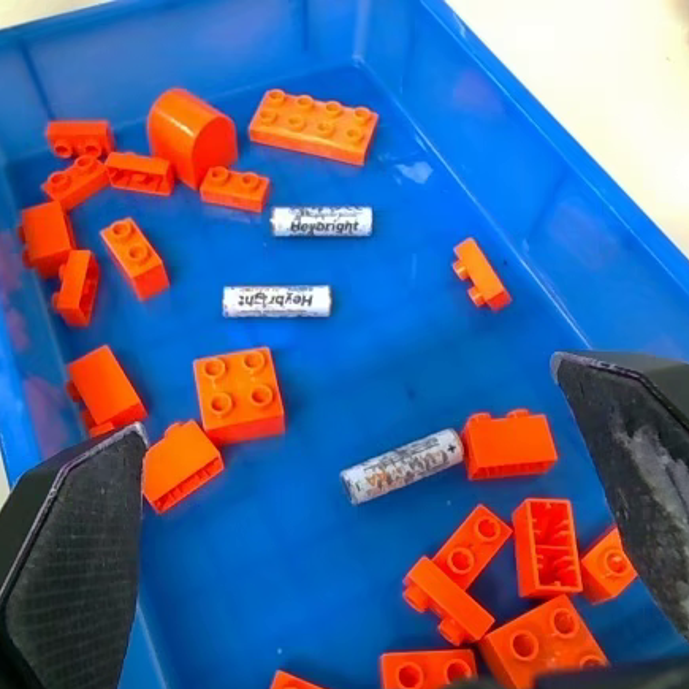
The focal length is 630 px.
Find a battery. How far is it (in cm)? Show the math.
Position in the image: (404, 466)
Edges: (345, 489), (461, 442)
Size in pixels = sqrt((461 - 345)^2 + (489 - 442)^2) = 125 px
Physical size: about 4.6 cm
Depth = focal length * physical size / size in pixels = 630 * 4.6 / 125 = 23.2 cm
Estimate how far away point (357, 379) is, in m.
0.246
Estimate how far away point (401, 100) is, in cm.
31.1
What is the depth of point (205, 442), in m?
0.222
